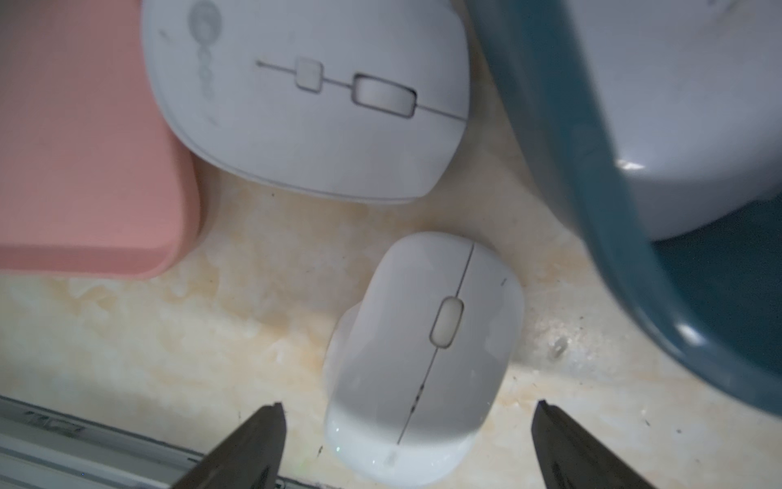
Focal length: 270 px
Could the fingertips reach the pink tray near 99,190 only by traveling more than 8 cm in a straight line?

Yes.

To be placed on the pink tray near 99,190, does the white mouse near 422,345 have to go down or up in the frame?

Up.

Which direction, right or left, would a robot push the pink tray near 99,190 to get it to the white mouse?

Right.

